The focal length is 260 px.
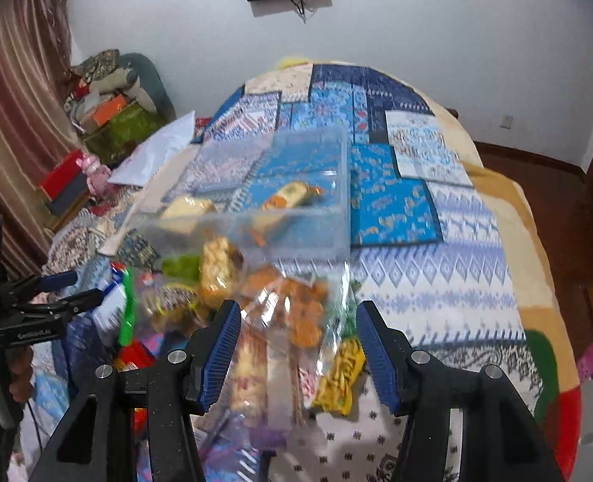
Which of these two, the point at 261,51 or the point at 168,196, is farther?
the point at 261,51

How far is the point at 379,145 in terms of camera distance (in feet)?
1.29

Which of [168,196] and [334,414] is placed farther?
[168,196]

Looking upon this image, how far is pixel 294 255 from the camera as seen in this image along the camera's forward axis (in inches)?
10.48

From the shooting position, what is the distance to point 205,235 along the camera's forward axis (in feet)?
0.85

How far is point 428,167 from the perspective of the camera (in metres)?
0.34

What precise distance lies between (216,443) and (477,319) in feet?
0.79

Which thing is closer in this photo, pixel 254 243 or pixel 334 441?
pixel 334 441

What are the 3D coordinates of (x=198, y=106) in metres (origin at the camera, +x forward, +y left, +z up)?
(1.479, 0.653, 0.892)

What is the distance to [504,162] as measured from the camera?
119.8cm

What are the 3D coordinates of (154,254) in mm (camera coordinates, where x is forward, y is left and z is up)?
(327, 200, -18)

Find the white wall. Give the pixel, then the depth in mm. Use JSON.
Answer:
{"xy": [430, 49], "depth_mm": 926}

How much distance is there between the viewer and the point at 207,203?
0.31 meters

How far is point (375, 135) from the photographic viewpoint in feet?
1.51

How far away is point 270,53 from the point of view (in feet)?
3.77

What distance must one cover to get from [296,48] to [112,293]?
4.608ft

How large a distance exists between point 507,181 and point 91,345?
665mm

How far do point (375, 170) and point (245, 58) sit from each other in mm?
1317
